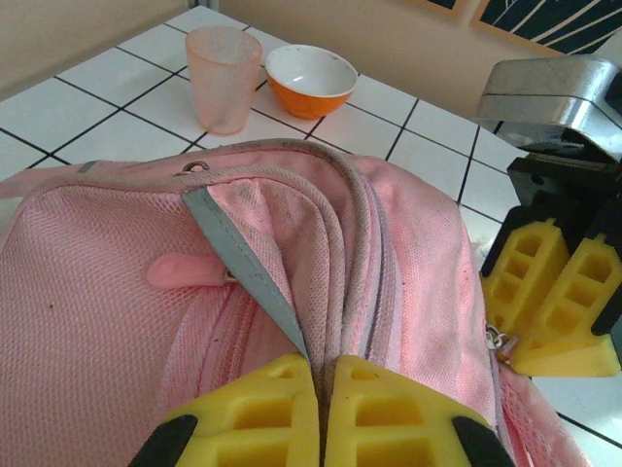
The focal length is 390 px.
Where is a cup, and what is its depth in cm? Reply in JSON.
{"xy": [224, 53], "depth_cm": 41.6}
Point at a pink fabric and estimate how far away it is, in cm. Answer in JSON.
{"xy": [109, 345], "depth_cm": 12.7}
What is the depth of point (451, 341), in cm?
11.9
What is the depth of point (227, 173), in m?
0.122
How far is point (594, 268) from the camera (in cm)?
15.3
